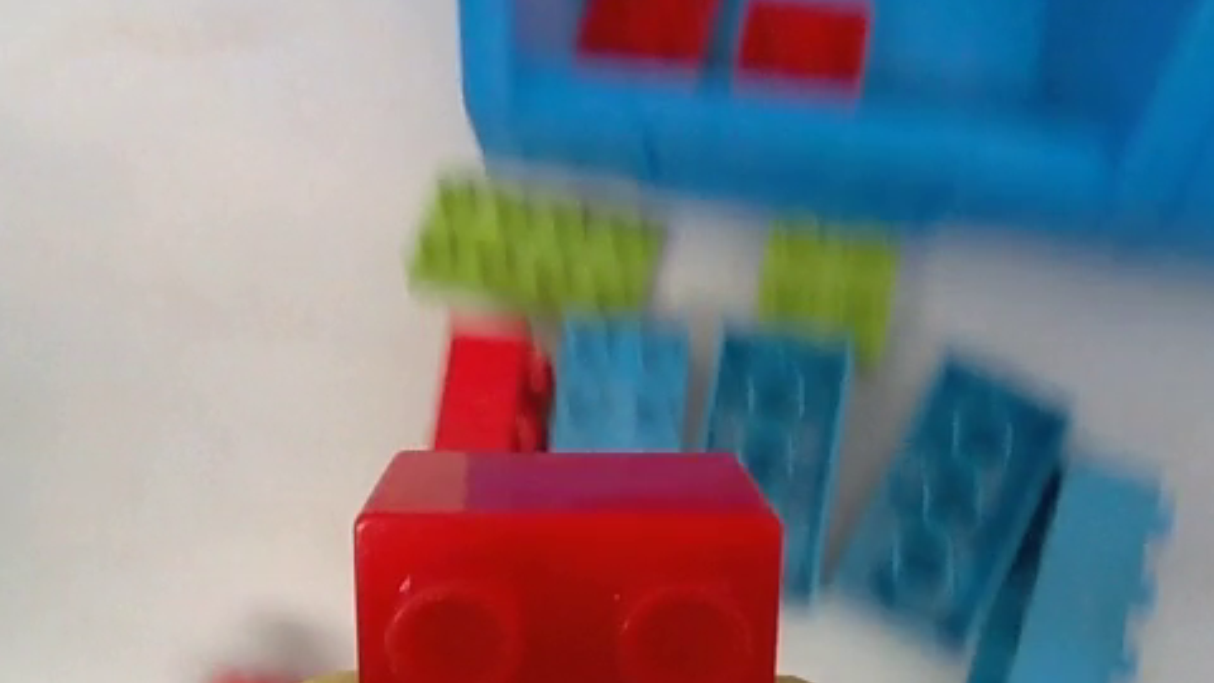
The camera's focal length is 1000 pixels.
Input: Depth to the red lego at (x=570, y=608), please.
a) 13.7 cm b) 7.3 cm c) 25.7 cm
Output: b
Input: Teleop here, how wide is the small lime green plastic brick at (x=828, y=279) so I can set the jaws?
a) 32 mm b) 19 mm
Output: a
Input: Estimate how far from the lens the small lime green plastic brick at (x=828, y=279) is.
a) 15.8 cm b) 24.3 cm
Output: b
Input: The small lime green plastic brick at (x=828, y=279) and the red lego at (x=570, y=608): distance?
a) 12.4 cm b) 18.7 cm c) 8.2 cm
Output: b
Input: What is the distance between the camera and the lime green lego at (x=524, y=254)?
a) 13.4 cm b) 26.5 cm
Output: b
